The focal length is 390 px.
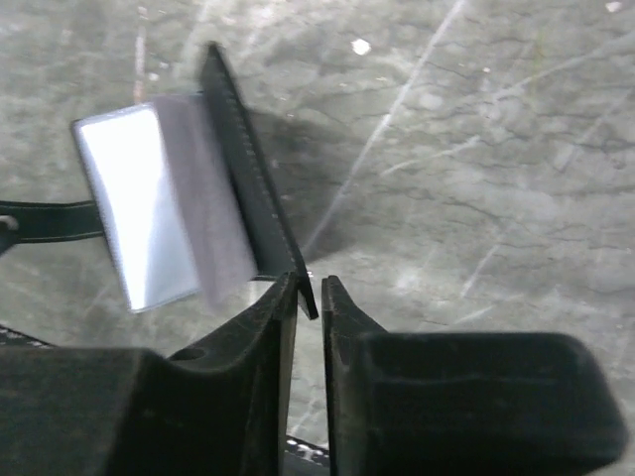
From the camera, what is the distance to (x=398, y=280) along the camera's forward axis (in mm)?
197

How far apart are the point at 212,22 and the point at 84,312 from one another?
20.4cm

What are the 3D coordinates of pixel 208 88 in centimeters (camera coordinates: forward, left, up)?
(18.6, 5.6, 7.0)

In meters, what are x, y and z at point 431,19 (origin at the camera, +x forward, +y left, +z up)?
(0.165, -0.045, 0.092)

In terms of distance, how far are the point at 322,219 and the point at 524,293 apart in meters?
0.103

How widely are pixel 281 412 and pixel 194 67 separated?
0.174 m

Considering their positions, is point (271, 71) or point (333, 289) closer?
point (333, 289)

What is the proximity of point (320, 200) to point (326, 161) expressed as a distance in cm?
2.0

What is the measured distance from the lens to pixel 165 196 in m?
0.176

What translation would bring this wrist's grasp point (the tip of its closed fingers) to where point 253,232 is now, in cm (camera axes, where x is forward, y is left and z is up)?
(3.3, 3.0, 1.8)

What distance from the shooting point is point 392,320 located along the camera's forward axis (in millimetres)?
203

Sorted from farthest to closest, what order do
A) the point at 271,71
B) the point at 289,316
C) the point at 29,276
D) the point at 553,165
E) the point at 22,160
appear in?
the point at 29,276 > the point at 22,160 > the point at 271,71 > the point at 553,165 > the point at 289,316

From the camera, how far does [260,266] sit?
188 mm

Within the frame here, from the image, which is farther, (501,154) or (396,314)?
(396,314)

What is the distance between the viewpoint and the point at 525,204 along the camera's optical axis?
0.173 metres

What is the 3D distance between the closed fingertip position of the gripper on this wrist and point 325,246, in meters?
0.055

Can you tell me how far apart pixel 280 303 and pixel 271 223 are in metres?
0.054

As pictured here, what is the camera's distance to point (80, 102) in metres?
0.222

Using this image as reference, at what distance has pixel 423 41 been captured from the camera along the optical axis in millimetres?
168

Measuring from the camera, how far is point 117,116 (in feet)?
0.584

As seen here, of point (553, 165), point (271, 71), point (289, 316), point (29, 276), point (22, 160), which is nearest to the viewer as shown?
point (289, 316)

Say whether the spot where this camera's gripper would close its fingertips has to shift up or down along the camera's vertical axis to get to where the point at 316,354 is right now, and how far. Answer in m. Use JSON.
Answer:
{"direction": "down", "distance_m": 0.051}

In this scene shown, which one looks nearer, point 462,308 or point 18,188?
point 462,308

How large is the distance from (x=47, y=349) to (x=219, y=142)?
16.4 cm

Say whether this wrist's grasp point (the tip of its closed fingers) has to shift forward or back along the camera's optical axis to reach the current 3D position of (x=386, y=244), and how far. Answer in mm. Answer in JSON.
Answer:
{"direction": "forward", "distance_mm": 45}

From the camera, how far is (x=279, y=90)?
0.623 feet

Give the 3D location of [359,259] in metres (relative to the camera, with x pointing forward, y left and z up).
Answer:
(0.200, -0.018, -0.012)
